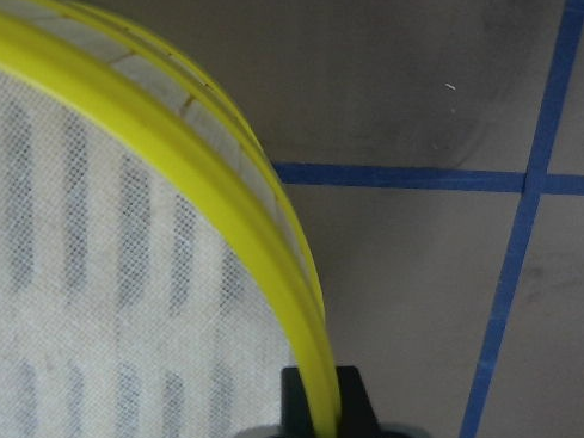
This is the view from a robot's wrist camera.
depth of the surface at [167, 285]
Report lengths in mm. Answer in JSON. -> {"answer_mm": 151}
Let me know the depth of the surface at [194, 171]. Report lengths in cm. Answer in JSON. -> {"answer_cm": 10.2}
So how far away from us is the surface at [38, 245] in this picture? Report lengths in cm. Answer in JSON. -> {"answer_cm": 14.7}
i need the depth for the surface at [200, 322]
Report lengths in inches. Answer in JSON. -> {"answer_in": 6.1}
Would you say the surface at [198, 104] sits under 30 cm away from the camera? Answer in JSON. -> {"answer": true}
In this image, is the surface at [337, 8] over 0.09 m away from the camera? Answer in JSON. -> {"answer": true}
